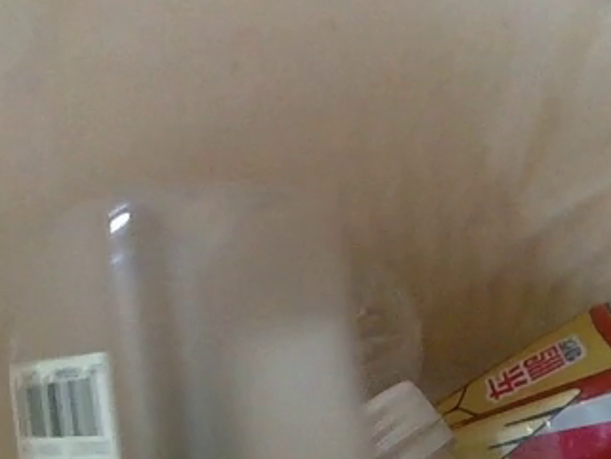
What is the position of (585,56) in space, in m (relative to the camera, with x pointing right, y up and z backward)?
(0.059, 0.036, -0.156)

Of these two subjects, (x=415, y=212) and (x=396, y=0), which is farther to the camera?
(x=415, y=212)

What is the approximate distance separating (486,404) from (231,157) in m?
0.101

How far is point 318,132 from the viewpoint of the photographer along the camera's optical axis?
0.595 ft

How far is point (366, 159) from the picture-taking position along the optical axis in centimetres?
19.6

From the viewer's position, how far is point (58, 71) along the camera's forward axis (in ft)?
0.447

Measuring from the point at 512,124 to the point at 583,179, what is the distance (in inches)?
1.01

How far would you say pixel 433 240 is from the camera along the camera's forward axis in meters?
0.232

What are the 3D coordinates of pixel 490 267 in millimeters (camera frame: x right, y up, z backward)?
(60, -12, -241)

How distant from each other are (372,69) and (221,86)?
0.034m

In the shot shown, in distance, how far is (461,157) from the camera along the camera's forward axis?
19.8 centimetres

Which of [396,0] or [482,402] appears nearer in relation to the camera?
[396,0]

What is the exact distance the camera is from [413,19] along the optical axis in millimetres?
155

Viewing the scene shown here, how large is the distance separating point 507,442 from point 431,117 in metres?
0.088

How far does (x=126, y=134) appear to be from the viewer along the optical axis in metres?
0.153

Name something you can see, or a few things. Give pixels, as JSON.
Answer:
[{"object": "clear bottle", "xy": [204, 429]}]

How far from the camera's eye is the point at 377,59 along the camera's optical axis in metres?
0.165

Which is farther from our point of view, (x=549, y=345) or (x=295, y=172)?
(x=549, y=345)
